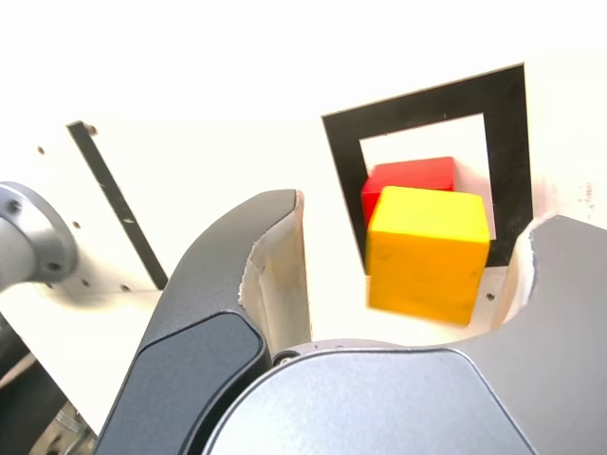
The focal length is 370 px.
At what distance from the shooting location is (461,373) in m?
0.055

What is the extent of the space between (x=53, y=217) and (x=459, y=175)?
1.064 ft

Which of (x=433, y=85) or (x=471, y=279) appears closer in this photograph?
(x=471, y=279)

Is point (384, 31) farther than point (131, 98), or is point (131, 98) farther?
point (131, 98)

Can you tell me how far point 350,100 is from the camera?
0.195 m

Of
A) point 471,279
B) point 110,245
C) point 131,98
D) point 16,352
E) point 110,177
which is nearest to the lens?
point 471,279

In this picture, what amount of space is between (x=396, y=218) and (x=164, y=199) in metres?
0.191

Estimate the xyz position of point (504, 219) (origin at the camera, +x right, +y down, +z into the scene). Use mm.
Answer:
(110, -5, 198)

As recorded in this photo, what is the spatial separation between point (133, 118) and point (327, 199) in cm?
14.2

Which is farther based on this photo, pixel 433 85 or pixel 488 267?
pixel 488 267

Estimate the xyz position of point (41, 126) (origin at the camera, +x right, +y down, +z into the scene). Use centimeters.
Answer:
(-19.8, -7.7, 27.9)

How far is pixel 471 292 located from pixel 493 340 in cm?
8.1

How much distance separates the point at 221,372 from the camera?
6.3 centimetres

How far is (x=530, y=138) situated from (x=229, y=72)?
161mm

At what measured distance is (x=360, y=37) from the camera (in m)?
0.179

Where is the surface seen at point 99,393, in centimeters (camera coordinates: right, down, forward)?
(-26.0, 21.4, 47.3)

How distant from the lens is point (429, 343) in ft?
0.843

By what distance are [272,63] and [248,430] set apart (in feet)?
0.619

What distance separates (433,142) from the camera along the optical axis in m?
0.191

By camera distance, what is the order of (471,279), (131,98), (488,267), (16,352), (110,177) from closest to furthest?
(471,279), (488,267), (131,98), (110,177), (16,352)

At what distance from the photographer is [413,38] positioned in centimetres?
17.2

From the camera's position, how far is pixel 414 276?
0.139 m

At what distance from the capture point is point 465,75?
17.2 cm
